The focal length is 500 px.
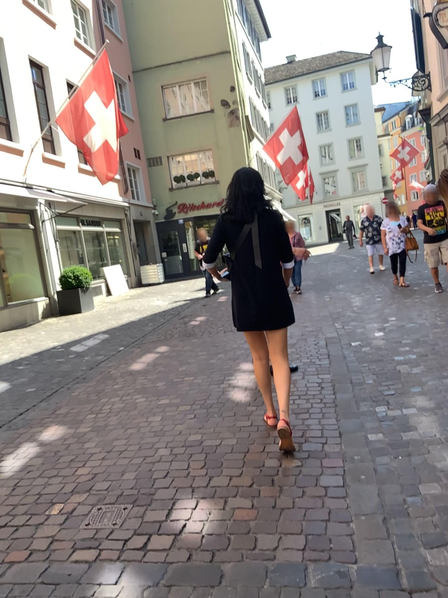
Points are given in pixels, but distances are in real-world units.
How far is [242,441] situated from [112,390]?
2.02m

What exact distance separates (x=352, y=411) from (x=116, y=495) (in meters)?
1.73

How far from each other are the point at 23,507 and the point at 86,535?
0.56 m

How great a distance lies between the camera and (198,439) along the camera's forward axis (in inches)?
131

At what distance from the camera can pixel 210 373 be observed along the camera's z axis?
4992mm

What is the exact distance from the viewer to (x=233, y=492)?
256 centimetres

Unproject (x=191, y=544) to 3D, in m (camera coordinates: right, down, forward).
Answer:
(-0.15, 1.07, 2.17)

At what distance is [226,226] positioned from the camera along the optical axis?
312 cm

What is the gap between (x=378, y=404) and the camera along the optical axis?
11.8 ft

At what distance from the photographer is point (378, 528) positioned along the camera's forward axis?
2.16m

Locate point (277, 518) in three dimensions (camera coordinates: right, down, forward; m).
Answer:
(0.24, 1.02, 2.30)

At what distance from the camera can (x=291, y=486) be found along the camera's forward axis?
8.45ft

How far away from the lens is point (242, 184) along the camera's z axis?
9.85 ft

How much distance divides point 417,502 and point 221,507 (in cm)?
92

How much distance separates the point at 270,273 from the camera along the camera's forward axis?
3.05 meters

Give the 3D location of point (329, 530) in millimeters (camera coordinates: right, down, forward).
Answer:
(454, 1015, 2178)
